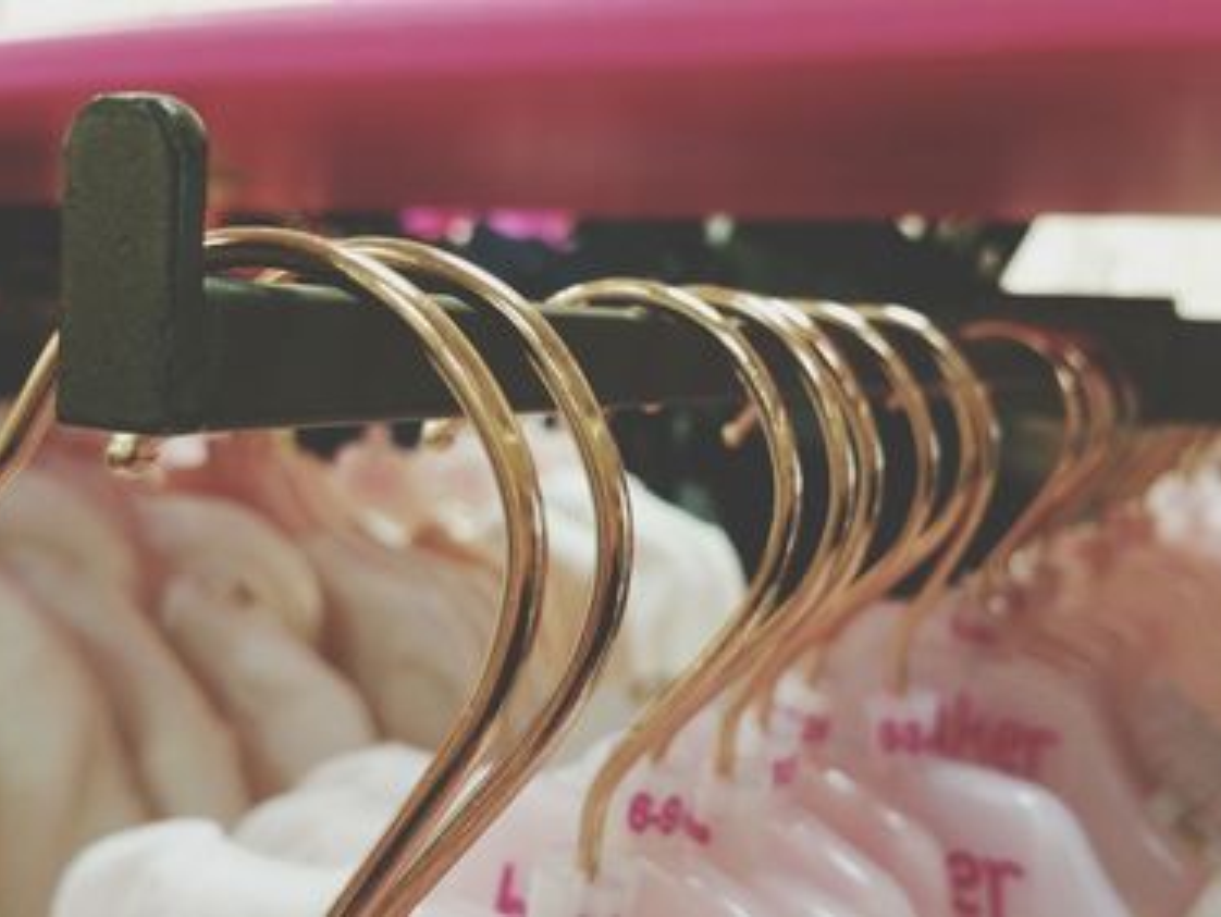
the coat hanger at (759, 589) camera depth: 36 cm
